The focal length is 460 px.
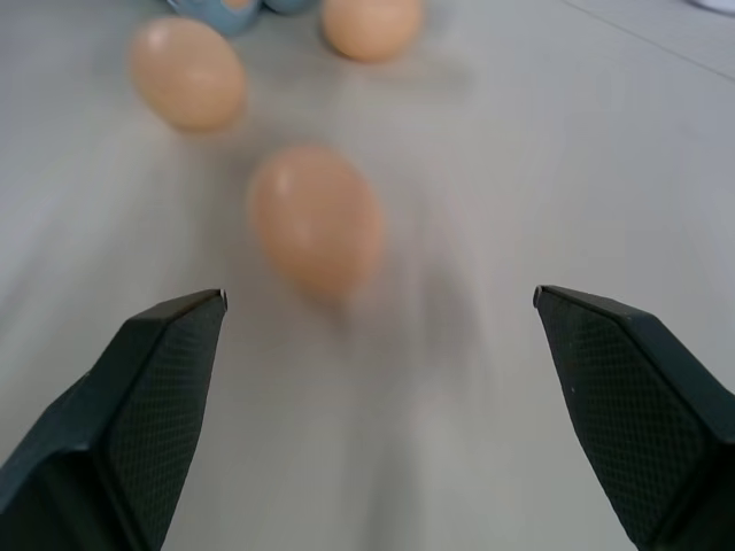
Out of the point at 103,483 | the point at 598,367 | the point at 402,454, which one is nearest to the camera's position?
the point at 103,483

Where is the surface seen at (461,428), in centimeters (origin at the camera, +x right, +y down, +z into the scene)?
(3.0, 4.6, 13.3)

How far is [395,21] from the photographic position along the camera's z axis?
217mm

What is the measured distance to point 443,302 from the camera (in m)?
0.16

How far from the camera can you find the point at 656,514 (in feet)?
0.21

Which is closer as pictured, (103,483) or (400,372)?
(103,483)

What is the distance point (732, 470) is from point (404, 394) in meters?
0.09

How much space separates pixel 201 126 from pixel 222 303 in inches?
4.34

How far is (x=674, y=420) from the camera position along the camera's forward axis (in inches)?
2.38

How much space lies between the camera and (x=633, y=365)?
68 mm

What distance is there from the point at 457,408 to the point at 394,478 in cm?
2.8

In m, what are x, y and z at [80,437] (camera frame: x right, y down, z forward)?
(-0.034, 0.020, 0.055)

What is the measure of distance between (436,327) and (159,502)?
0.343ft

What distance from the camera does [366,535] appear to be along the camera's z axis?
116 millimetres

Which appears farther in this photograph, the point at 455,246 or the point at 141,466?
the point at 455,246

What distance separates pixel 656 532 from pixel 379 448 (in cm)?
7.8

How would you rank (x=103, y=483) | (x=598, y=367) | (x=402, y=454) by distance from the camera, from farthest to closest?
(x=402, y=454), (x=598, y=367), (x=103, y=483)

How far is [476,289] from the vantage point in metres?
0.16

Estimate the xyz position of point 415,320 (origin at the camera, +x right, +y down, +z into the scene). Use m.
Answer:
(0.018, 0.016, 0.154)

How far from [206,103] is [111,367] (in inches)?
5.41

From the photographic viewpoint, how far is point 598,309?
80 mm

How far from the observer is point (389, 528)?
4.65 inches
